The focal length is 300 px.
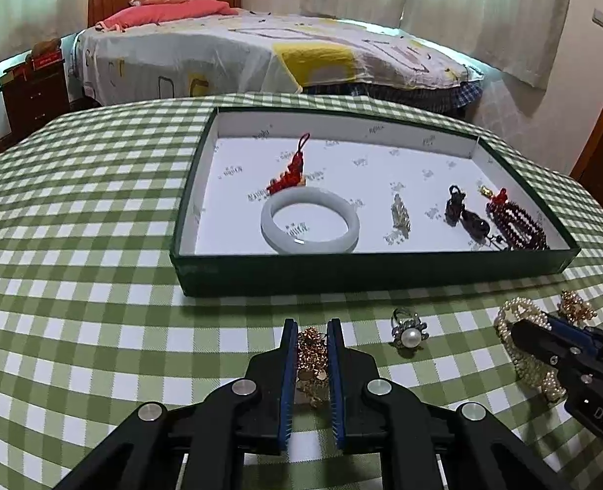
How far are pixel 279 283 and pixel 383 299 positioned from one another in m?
0.065

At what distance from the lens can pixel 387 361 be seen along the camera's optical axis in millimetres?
149

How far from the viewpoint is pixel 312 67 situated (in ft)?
1.671

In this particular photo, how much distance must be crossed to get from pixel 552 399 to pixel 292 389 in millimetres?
177

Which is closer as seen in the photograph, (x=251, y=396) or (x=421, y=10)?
(x=251, y=396)

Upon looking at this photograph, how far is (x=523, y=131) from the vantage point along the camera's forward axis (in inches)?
49.92

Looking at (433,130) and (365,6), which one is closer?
(433,130)

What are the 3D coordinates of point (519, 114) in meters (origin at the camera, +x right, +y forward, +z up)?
(1.181, 1.234, 0.732)

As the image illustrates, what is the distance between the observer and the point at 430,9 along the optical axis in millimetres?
1199

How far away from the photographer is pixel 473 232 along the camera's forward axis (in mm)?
231

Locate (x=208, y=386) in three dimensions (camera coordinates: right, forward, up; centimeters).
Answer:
(-4.5, 13.0, -6.7)

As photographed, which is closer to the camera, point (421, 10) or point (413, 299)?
point (413, 299)

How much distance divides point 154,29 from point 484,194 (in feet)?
4.319

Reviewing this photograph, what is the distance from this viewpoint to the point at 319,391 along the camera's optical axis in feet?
0.411

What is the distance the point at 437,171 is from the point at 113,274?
1.052 feet

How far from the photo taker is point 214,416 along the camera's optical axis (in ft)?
0.203

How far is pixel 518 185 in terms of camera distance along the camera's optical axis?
274mm
